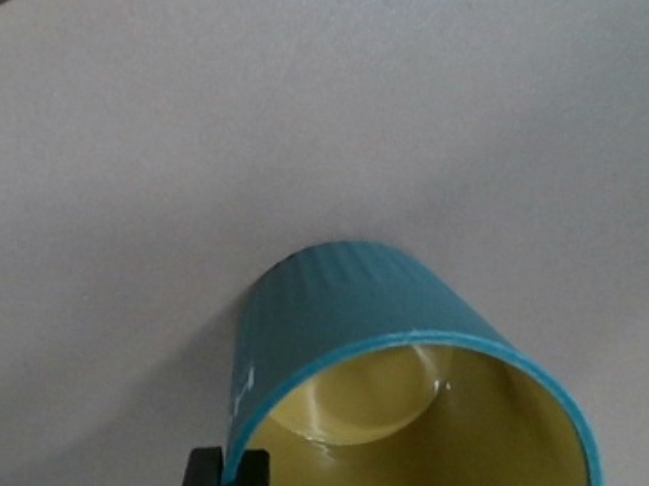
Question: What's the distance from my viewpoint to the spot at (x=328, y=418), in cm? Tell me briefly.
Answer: 24 centimeters.

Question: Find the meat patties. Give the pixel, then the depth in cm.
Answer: The camera can't see the meat patties from here.

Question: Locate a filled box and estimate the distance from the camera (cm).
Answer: I don't see a filled box.

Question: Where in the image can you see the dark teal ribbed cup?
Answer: (x=413, y=393)

